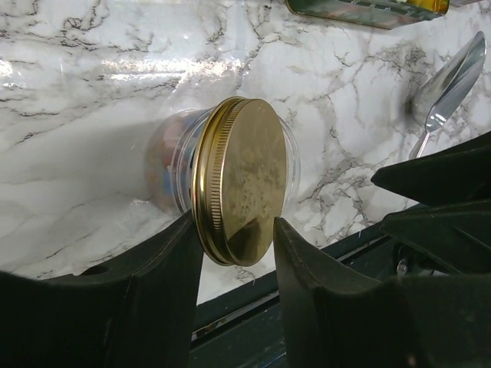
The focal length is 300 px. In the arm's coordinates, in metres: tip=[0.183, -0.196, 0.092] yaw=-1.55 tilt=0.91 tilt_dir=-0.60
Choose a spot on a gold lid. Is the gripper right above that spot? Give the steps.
Gold lid: at (239, 164)
Spot straight below the gripper: (234, 225)
Gap right in the image ≈ 0.001 m
Gap up in the image ≈ 0.031 m
Image right, in the arm's axes = (cos(yaw), sin(yaw)) = (cos(-1.55), sin(-1.55)) = (0.021, -1.000)
Image up, in the arm's axes = (-sin(yaw), cos(yaw)) = (1.000, 0.021)
Move = gap right × image right + gap up × image up = 0.001 × (0.021, -1.000) + 0.031 × (1.000, 0.021) = (0.031, 0.000) m
Goal = tip + move = (0.183, -0.196) + (0.031, 0.000) = (0.214, -0.196) m
Distance to move = √(0.031² + 0.000²) = 0.031 m
Lined up (within 0.02 m)? 0.031 ≥ 0.02, so no
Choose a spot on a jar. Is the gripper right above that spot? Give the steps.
Jar: at (210, 188)
Spot straight below the gripper: (234, 225)
Gap right in the image ≈ -0.017 m
Gap up in the image ≈ 0.022 m
Image right, in the arm's axes = (cos(yaw), sin(yaw)) = (cos(-1.55), sin(-1.55)) = (0.021, -1.000)
Image up, in the arm's axes = (-sin(yaw), cos(yaw)) = (1.000, 0.021)
Move = gap right × image right + gap up × image up = -0.017 × (0.021, -1.000) + 0.022 × (1.000, 0.021) = (0.022, 0.017) m
Goal = tip + move = (0.183, -0.196) + (0.022, 0.017) = (0.205, -0.179) m
Distance to move = √(0.022² + 0.017²) = 0.028 m
Lined up (within 0.02 m)? 0.028 ≥ 0.02, so no
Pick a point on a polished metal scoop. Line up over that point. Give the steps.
Polished metal scoop: at (433, 103)
Spot straight below the gripper: (234, 225)
Gap right in the image ≈ 0.307 m
Gap up in the image ≈ 0.079 m
Image right, in the arm's axes = (cos(yaw), sin(yaw)) = (cos(-1.55), sin(-1.55)) = (0.021, -1.000)
Image up, in the arm's axes = (-sin(yaw), cos(yaw)) = (1.000, 0.021)
Move = gap right × image right + gap up × image up = 0.307 × (0.021, -1.000) + 0.079 × (1.000, 0.021) = (0.085, -0.305) m
Goal = tip + move = (0.183, -0.196) + (0.085, -0.305) = (0.268, -0.501) m
Distance to move = √(0.085² + (-0.305)²) = 0.317 m
Lined up already (within 0.02 m)? 0.317 ≥ 0.02, so no
